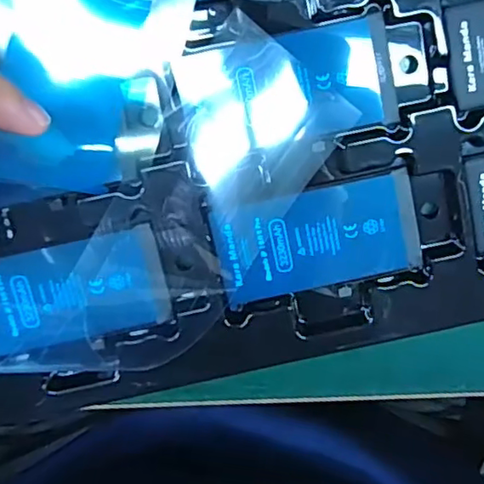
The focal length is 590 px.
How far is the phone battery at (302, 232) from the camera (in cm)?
24.9
